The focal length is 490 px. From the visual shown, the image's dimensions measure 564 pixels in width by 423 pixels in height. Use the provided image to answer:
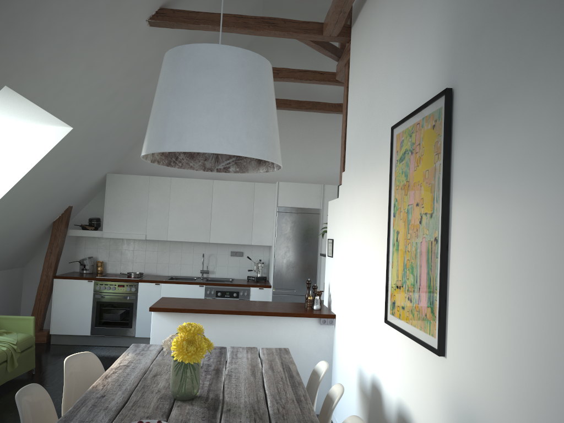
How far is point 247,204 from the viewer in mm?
7060

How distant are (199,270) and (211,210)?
103cm

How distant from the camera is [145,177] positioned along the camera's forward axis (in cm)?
696

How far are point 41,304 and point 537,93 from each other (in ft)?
22.0

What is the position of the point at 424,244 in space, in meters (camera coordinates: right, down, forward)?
(0.69, 0.16, 2.35)

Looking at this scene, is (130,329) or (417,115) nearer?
(417,115)

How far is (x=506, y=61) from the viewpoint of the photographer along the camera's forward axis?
5.73 feet

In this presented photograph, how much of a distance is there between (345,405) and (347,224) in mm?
1469

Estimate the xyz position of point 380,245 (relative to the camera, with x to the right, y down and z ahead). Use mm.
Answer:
(641, 224, 3184)

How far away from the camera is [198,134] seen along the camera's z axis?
6.93 ft

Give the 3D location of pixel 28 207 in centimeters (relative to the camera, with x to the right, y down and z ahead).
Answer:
(-291, -4, 561)

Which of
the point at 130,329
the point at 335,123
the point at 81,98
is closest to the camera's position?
the point at 81,98

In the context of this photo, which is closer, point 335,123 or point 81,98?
point 81,98

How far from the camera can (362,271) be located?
3.60m

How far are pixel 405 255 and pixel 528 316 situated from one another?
109cm

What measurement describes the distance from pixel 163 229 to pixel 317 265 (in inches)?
88.3

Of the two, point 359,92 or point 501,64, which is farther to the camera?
point 359,92

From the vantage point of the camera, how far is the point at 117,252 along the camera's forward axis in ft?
24.0

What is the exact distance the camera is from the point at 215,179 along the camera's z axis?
7498 millimetres

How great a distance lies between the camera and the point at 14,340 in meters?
4.83

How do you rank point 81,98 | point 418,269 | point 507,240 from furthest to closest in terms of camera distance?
point 81,98, point 418,269, point 507,240

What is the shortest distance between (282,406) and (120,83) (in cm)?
386

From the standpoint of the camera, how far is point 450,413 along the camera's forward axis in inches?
80.1
